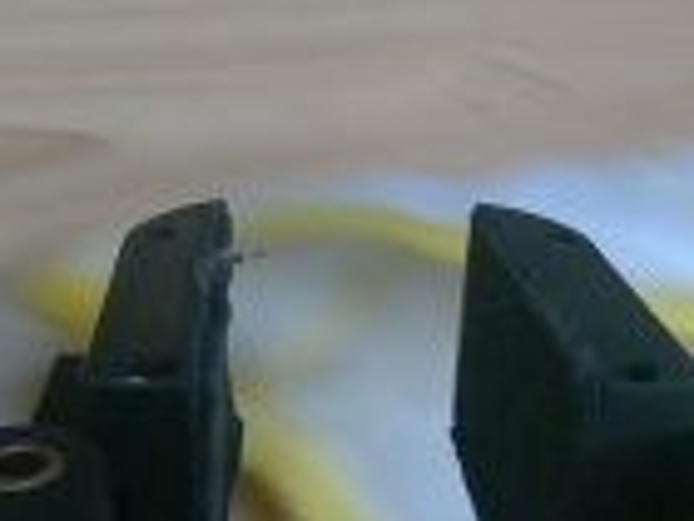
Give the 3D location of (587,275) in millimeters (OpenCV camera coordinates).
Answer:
(20, 1, 93)

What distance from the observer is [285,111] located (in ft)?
0.57

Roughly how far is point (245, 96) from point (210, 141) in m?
0.01

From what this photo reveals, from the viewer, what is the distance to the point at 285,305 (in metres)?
0.16

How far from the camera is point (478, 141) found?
18.2 cm

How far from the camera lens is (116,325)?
0.08 m

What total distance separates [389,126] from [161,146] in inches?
1.52

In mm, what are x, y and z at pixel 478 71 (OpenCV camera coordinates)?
(22, -33, 190)

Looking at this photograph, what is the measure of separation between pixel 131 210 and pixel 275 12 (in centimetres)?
4.8

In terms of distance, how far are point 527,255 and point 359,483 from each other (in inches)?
2.41

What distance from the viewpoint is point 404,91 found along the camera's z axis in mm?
182

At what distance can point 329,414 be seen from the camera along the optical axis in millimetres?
150

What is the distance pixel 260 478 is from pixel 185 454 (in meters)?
0.07

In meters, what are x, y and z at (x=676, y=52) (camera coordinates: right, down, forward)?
(0.061, -0.039, 0.208)

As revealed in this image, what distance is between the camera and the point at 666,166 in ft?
0.63

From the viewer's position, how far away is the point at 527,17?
200 mm

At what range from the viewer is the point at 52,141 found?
0.16 m
